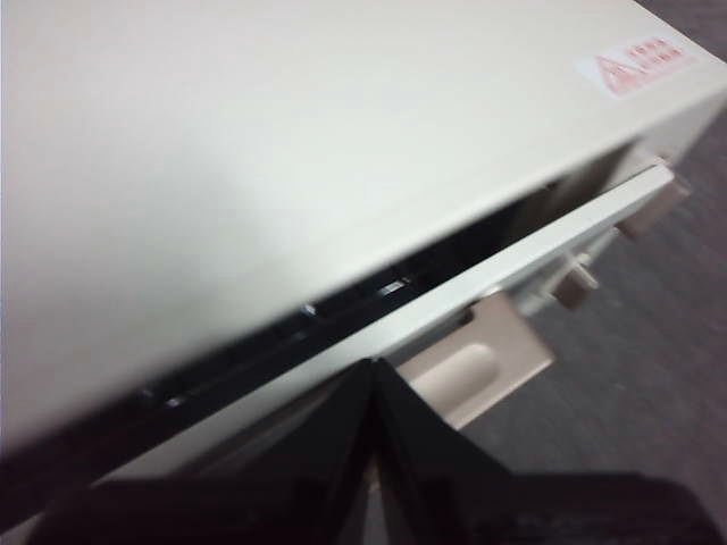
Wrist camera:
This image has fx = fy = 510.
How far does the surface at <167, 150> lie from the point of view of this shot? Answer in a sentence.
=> Measured from the camera, the surface at <167, 150> is 133 mm away.
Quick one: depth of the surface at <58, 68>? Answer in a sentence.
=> The surface at <58, 68> has a depth from the camera of 142 mm.
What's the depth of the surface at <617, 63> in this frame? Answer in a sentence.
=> The picture puts the surface at <617, 63> at a depth of 168 mm.
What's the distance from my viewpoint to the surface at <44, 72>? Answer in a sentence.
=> From where the picture was taken, the surface at <44, 72> is about 141 mm away.
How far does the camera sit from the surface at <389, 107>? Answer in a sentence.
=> Measured from the camera, the surface at <389, 107> is 148 mm away.
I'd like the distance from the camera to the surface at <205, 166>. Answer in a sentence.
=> The surface at <205, 166> lies at roughly 132 mm from the camera.
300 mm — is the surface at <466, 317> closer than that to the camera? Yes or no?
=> yes
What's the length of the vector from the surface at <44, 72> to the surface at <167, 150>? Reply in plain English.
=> Straight-line distance, the surface at <44, 72> to the surface at <167, 150>: 44 mm.
